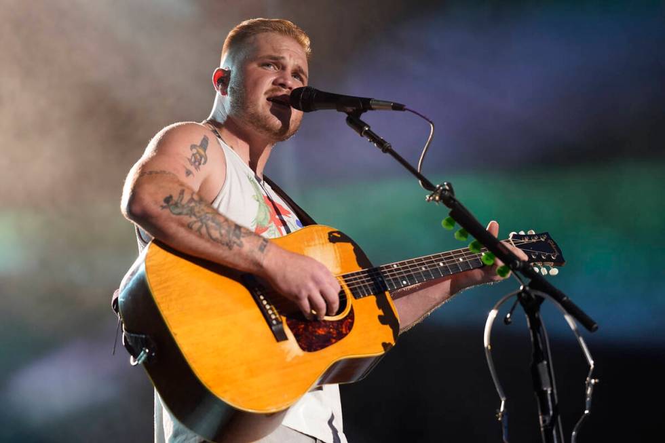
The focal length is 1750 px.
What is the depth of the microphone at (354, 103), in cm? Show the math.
Opposite edges: (289, 103), (404, 104)
Real size across the view ~ 22.9 cm
Size in pixels = sqrt((404 - 289)**2 + (104 - 103)**2) = 115 px
Distance from the camera = focal length * real size / size in pixels = 1750 * 22.9 / 115 = 348.5 cm
